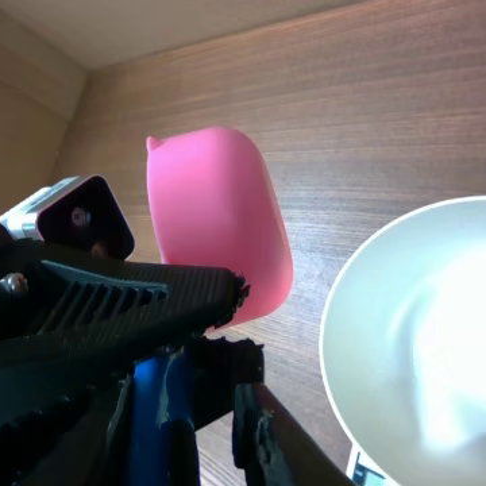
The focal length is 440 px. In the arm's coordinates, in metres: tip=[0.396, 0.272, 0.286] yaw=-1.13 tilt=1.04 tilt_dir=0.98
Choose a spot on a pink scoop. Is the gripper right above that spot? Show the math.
Pink scoop: at (213, 207)
Going straight down, the gripper lands at: (189, 402)
Offset right in the image ≈ -0.005 m (as if seen from straight overhead; perspective puts the point's pixel right of the landing spot)
Offset up in the image ≈ 0.057 m
Image right, in the arm's axes = (cos(yaw), sin(yaw)) = (cos(-1.13), sin(-1.13)) = (0.427, -0.904)
Image up, in the arm's axes = (-sin(yaw), cos(yaw)) = (0.904, 0.427)
Move = offset right * image right + offset up * image up = -0.005 * (0.427, -0.904) + 0.057 * (0.904, 0.427) = (0.049, 0.029) m
New position = tip + move = (0.396, 0.272) + (0.049, 0.029) = (0.445, 0.301) m
Length of the move = sqrt(0.049^2 + 0.029^2) = 0.057 m
Lined up (within 0.02 m)? 0.057 >= 0.02, so no
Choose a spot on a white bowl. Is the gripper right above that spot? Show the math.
White bowl: at (474, 336)
Going straight down, the gripper lands at: (189, 402)
Offset right in the image ≈ 0.019 m
Offset up in the image ≈ 0.051 m
Image right, in the arm's axes = (cos(yaw), sin(yaw)) = (cos(-1.13), sin(-1.13)) = (0.427, -0.904)
Image up, in the arm's axes = (-sin(yaw), cos(yaw)) = (0.904, 0.427)
Move = offset right * image right + offset up * image up = 0.019 * (0.427, -0.904) + 0.051 * (0.904, 0.427) = (0.054, 0.005) m
New position = tip + move = (0.396, 0.272) + (0.054, 0.005) = (0.450, 0.277) m
Length of the move = sqrt(0.054^2 + 0.005^2) = 0.054 m
Lined up (within 0.02 m)? 0.054 >= 0.02, so no
